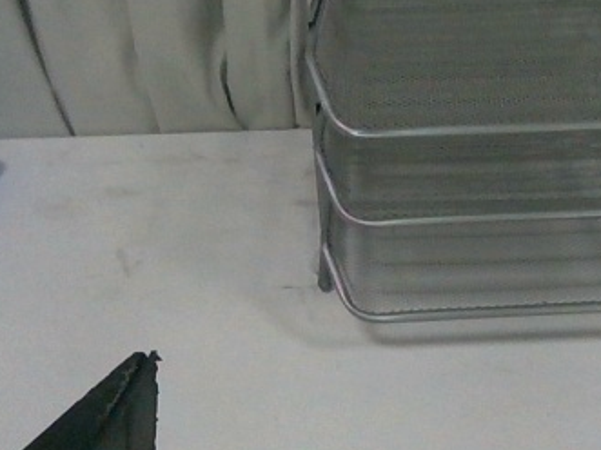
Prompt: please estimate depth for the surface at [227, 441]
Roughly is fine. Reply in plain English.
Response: In camera coordinates, the surface at [227, 441] has a depth of 434 mm.

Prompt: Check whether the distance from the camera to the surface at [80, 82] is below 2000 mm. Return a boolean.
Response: true

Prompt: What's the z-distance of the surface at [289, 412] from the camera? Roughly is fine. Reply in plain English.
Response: Looking through the camera, the surface at [289, 412] is about 448 mm away.

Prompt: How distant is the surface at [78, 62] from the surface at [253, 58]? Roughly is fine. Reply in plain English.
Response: The real-world distance between the surface at [253, 58] and the surface at [78, 62] is approximately 169 mm.

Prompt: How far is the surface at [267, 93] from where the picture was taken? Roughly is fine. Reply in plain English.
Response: From the look of it, the surface at [267, 93] is 711 mm from the camera.

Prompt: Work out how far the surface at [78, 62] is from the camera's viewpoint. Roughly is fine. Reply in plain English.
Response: The surface at [78, 62] has a depth from the camera of 707 mm.

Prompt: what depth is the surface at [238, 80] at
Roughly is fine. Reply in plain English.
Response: The surface at [238, 80] appears at a camera distance of 700 mm.

